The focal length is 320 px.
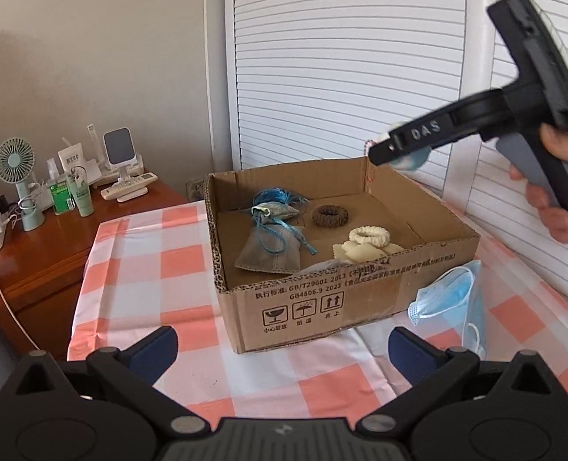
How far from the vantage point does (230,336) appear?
0.829 feet

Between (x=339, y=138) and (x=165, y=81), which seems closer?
(x=339, y=138)

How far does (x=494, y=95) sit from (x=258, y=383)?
0.27m

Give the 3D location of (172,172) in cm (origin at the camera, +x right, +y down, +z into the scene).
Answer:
(-36.4, -19.3, 101.4)

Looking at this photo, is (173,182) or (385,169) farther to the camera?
(173,182)

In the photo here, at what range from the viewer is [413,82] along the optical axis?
528 mm

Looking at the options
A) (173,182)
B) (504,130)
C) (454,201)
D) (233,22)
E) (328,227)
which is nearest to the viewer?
(504,130)

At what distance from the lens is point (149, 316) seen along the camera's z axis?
302mm

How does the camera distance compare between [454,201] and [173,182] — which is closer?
[454,201]

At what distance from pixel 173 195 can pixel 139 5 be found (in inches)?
23.56

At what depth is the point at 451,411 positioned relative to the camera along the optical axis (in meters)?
0.06

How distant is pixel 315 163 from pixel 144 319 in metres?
0.31

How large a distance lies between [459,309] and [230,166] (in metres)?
0.96

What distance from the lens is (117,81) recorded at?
0.76 metres

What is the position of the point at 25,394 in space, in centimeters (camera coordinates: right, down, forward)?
(-6.3, 3.8, 5.2)

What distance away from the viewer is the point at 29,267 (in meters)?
0.46

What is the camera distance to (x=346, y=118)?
689mm

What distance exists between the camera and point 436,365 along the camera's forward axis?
90 mm

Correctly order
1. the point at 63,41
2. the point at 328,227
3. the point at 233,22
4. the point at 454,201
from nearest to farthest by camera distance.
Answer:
the point at 328,227, the point at 454,201, the point at 63,41, the point at 233,22

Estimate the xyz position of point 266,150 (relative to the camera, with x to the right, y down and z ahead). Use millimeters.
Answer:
(-52, -241, 960)

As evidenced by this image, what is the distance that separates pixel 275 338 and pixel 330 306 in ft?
0.18

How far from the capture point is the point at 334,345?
274 mm

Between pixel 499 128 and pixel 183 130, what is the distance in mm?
964
